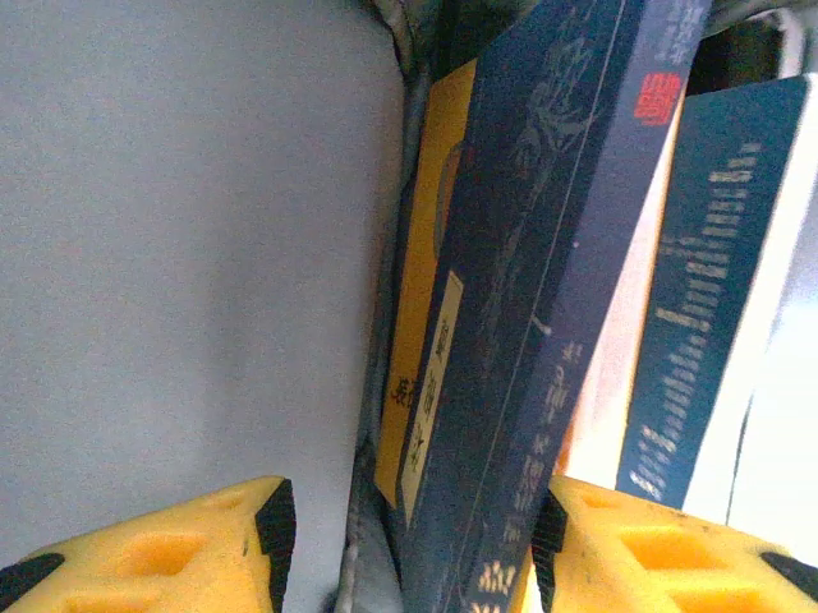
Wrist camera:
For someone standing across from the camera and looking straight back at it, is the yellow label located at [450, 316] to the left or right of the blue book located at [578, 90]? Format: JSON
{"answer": "right"}

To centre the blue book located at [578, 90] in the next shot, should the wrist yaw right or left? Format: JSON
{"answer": "right"}

